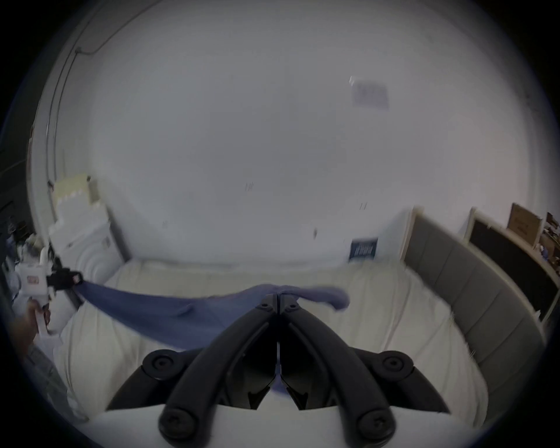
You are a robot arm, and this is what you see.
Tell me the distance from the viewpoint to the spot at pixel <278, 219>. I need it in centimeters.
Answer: About 89.0 cm
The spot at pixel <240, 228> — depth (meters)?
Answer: About 0.919 m
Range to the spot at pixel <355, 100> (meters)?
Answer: About 0.627 m
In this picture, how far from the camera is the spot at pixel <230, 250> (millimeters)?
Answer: About 976 mm
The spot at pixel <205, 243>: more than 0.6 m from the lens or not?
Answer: Yes
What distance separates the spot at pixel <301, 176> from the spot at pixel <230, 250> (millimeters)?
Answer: About 596 mm
